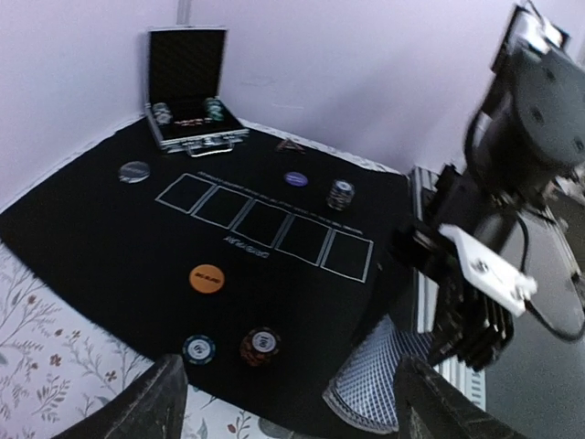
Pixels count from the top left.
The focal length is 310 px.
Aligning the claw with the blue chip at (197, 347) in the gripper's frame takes 11.1 centimetres left and 20.1 centimetres down.
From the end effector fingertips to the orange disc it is 34.5 centimetres.
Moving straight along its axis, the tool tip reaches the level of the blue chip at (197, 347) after 17.6 centimetres.
